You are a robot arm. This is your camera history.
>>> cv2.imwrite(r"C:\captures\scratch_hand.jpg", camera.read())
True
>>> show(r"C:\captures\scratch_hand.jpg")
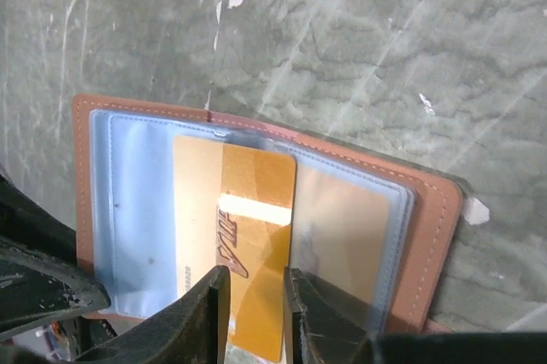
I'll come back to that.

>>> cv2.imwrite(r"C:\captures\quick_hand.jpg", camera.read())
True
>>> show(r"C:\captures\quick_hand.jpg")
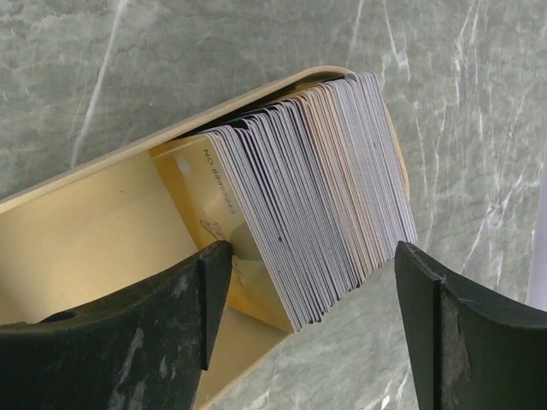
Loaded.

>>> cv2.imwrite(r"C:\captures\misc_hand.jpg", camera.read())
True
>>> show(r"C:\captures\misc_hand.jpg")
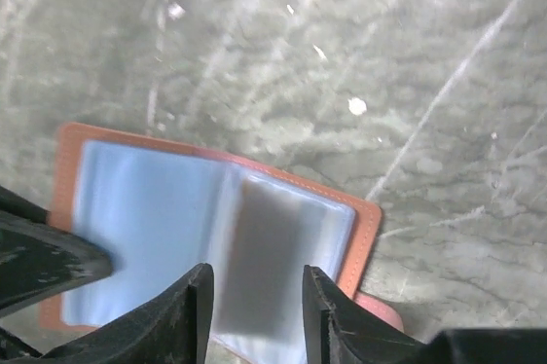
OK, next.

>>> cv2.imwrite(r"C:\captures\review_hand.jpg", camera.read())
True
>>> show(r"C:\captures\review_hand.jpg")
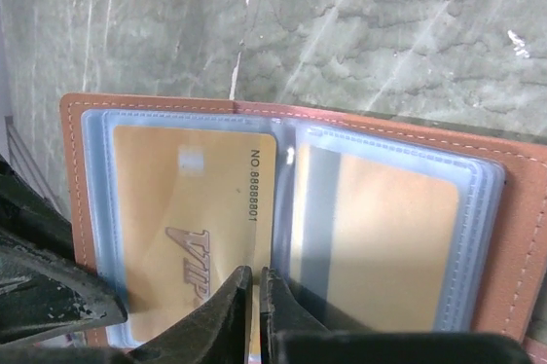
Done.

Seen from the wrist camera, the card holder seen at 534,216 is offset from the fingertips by 6.0 cm to the right.
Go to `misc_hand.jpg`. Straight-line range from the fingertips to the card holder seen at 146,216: 7.9 cm.
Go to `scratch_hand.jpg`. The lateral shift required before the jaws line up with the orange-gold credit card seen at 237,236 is 0.8 cm to the left.
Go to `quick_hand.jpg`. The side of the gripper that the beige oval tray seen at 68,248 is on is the left.
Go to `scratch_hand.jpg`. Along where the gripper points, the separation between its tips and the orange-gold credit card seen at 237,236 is 1.9 cm.
